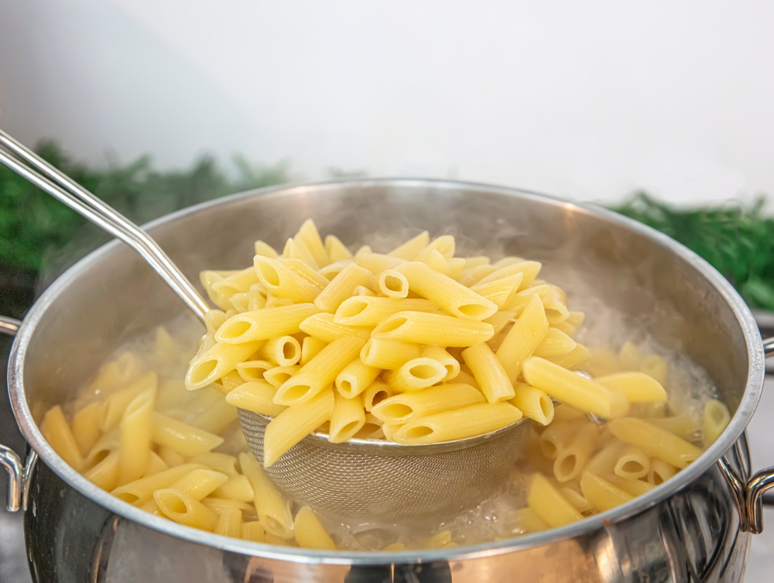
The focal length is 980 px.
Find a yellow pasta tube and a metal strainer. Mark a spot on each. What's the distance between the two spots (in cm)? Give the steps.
Yellow pasta tube: pixel (457, 424), depth ≈ 35.3 cm
Metal strainer: pixel (390, 471), depth ≈ 37.2 cm
Offset in the image plane ≈ 3.2 cm
Depth offset = 37.2 − 35.3 = 1.9 cm
Straight-line distance = √(offset in the image plane² + depth offset²) = √(3.2² + 1.9²) = 3.7 cm
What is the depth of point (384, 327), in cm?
36.3
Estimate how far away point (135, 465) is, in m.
0.38
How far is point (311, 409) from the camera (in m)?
0.36
